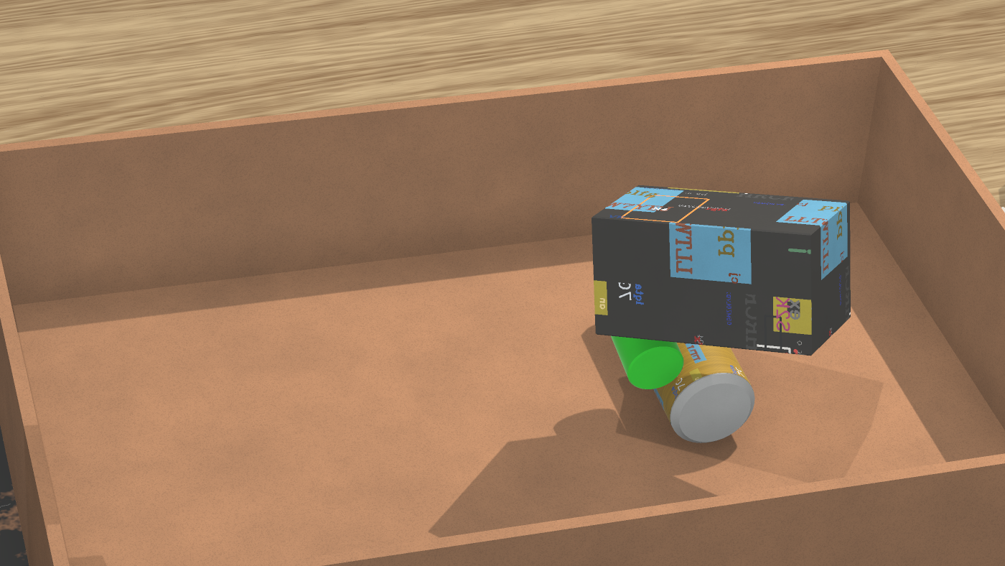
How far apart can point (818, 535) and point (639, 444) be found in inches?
8.04

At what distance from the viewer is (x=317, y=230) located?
172.8cm

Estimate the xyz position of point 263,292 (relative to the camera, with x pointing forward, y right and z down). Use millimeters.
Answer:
(1722, -152, 6)

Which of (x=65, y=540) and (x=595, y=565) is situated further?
(x=65, y=540)

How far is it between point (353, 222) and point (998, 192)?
1.819 m

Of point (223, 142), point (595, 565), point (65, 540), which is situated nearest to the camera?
point (595, 565)

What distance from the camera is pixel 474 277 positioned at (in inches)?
68.80

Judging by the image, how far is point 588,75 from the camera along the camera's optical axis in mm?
3564

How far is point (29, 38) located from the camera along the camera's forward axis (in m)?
3.557

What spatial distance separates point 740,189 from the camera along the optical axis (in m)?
1.804

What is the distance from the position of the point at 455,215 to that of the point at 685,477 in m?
0.257

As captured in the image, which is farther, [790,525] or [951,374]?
[951,374]

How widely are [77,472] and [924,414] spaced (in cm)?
51.4

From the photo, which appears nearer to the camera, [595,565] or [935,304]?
[595,565]

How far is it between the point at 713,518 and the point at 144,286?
18.47 inches

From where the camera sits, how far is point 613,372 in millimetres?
1678

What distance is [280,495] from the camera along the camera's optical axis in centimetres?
157.1

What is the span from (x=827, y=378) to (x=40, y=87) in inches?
77.74

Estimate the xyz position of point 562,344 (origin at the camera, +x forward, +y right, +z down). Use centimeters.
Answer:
(169.8, 3.8, 3.8)

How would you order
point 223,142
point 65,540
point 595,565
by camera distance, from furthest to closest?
point 223,142 > point 65,540 > point 595,565

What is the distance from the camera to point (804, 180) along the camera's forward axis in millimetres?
1815

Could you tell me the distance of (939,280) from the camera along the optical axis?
172.3 cm

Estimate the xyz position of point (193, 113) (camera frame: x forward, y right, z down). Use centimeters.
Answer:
(343.9, -39.2, -21.5)
